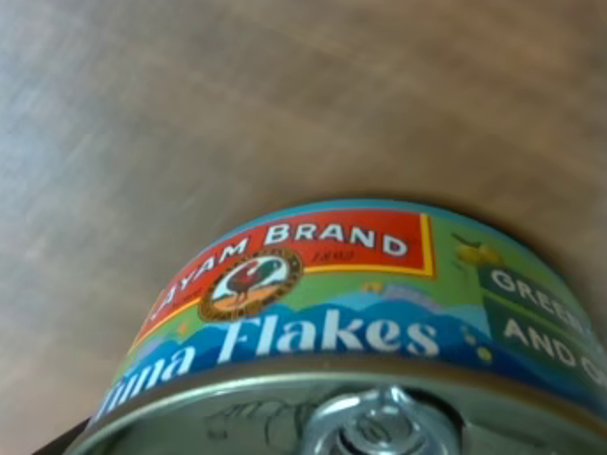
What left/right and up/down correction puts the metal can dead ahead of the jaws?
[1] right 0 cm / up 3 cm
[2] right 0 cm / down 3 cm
1
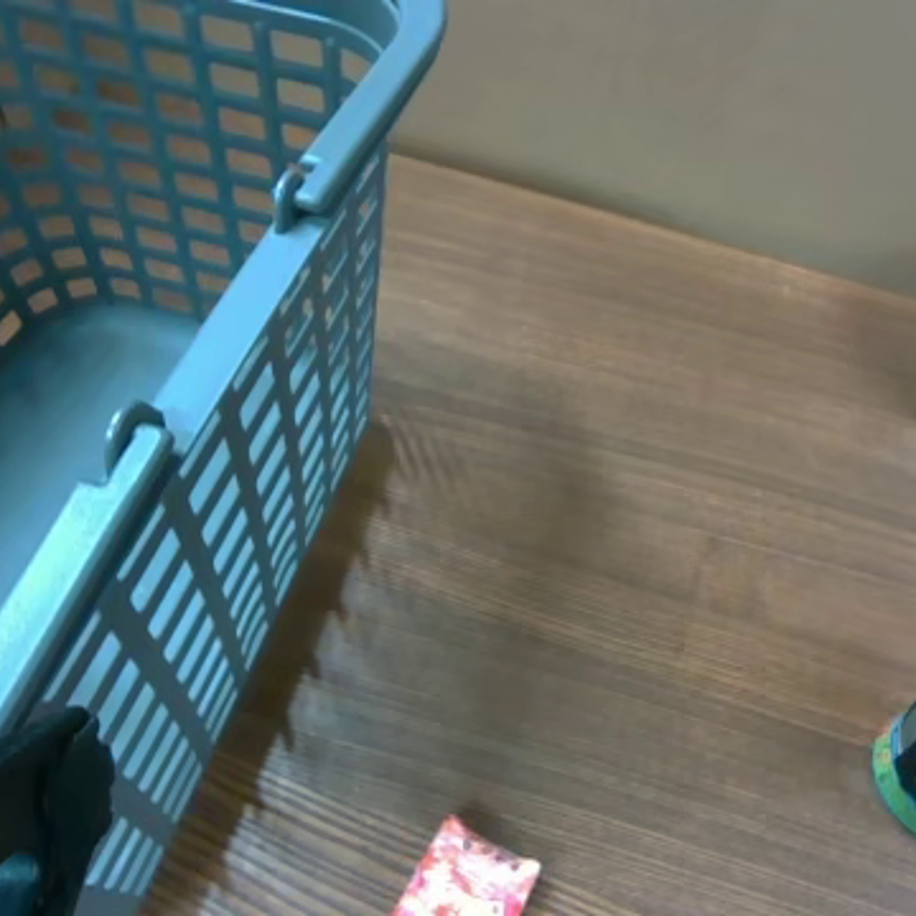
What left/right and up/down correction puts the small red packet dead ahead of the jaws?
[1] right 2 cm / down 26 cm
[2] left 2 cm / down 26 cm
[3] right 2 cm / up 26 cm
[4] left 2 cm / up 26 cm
2
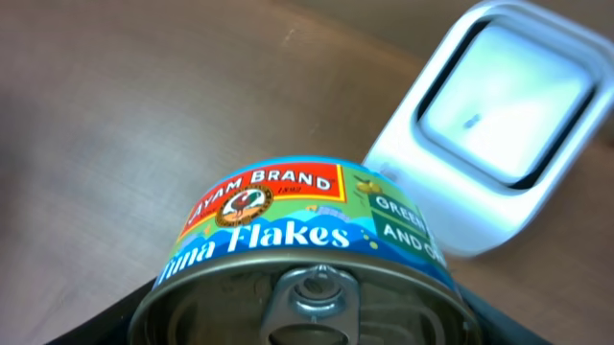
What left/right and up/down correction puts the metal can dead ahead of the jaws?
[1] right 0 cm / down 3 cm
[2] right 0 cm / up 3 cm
2
